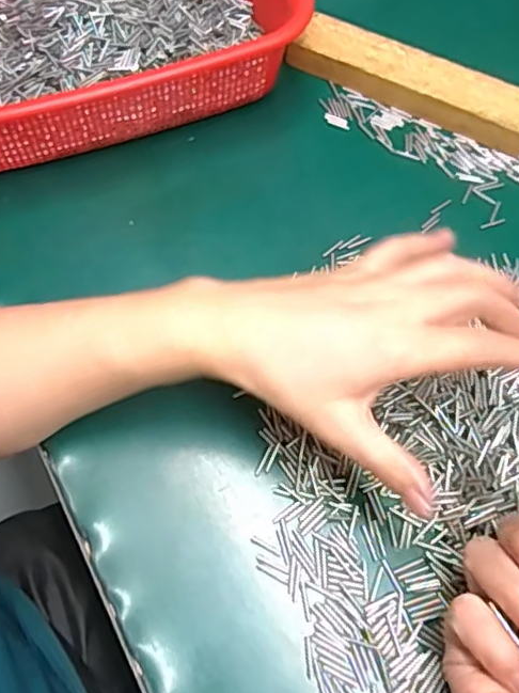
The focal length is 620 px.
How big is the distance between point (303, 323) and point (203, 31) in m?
0.276

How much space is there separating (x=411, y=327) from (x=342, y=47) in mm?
272

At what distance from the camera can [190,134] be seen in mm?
435

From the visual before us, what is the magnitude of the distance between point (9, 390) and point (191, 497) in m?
0.113

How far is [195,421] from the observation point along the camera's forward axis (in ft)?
1.171

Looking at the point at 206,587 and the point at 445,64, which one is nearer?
the point at 206,587

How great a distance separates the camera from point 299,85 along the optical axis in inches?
18.04

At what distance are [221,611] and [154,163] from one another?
0.283 meters

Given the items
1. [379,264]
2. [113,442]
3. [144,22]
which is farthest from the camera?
[144,22]

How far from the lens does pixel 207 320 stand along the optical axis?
0.935ft

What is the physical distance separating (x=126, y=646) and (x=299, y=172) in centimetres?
30.6

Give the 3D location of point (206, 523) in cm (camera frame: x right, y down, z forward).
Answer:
(-2.9, 9.2, 33.7)

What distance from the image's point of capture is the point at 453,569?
0.329 m

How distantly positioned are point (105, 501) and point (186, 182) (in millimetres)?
215

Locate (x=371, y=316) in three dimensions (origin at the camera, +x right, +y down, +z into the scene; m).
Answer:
(0.049, -0.014, 0.280)

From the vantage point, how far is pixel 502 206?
422 mm

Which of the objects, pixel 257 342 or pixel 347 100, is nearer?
pixel 257 342

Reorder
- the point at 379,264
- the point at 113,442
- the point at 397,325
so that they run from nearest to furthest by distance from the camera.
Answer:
the point at 397,325, the point at 379,264, the point at 113,442

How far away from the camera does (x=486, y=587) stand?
0.920 ft

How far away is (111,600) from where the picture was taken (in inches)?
12.45

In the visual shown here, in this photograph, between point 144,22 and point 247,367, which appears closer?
point 247,367

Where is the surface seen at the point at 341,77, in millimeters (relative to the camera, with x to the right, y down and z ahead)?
(61, -203, 453)

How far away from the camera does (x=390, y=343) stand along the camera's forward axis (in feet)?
0.897
